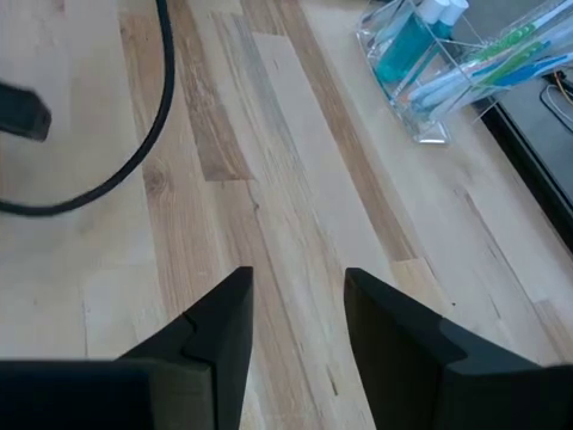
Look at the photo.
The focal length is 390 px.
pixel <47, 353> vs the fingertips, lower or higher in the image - lower
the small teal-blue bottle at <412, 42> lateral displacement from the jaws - right: 5.5 in
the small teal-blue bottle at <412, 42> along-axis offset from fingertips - 13.0 in
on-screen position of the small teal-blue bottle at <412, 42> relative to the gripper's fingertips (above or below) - above
